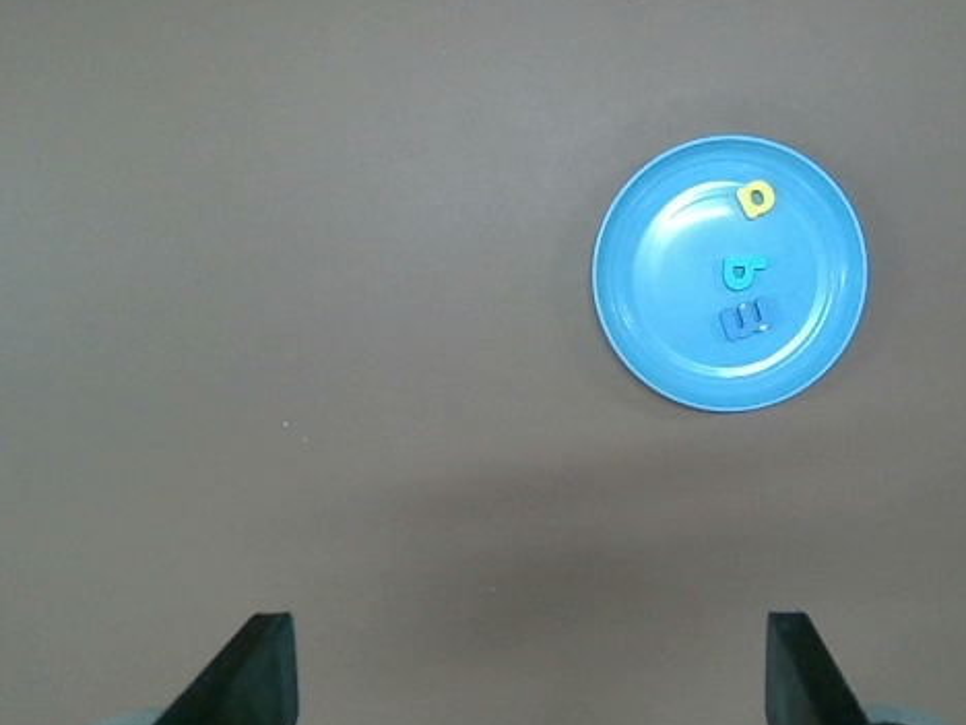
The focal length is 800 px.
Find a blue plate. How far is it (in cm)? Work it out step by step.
Pixel: (731, 248)
Edge pixels: (729, 137), (729, 410)
Apparent size = 410 - 137 = 273 px
Actual size ≈ 19.6 cm
Depth = focal length · actual size / apparent size = 800 · 19.6 / 273 = 57.4 cm
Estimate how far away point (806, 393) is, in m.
0.60
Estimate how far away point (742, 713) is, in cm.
61.8
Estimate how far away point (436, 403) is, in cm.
60.2
